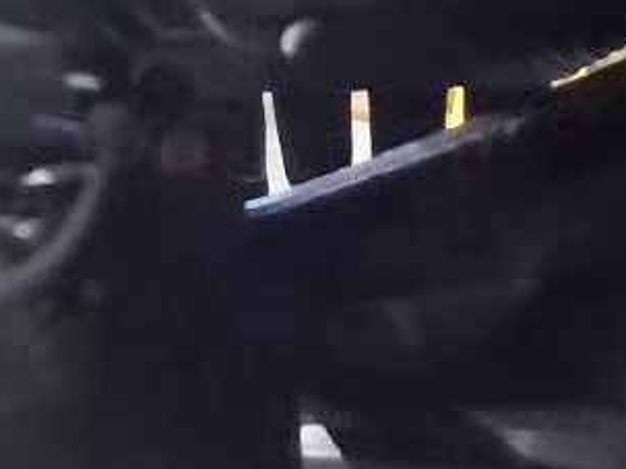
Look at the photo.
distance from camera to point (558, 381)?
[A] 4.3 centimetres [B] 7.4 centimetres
B
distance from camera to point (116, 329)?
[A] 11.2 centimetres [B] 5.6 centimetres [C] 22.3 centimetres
B
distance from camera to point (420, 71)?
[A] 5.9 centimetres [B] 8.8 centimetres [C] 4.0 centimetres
A
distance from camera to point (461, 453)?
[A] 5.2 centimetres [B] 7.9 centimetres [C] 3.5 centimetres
B
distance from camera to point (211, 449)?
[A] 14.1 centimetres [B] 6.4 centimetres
B
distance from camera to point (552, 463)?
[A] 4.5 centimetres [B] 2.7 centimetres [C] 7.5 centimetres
C
